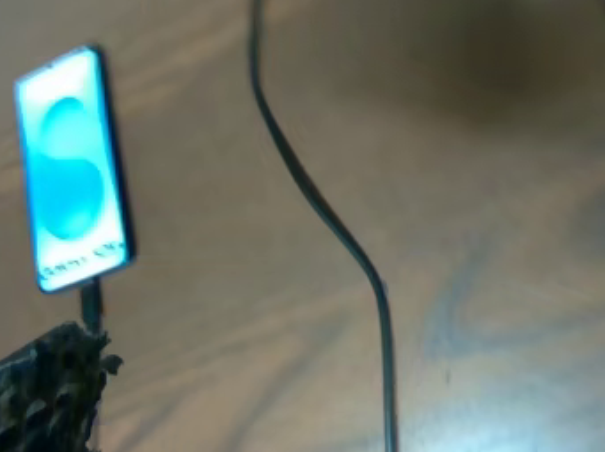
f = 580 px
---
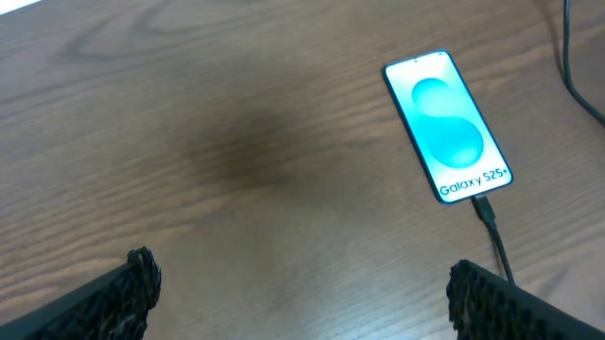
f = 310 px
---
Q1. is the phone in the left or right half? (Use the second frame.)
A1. right

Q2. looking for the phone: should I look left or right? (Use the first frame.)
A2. left

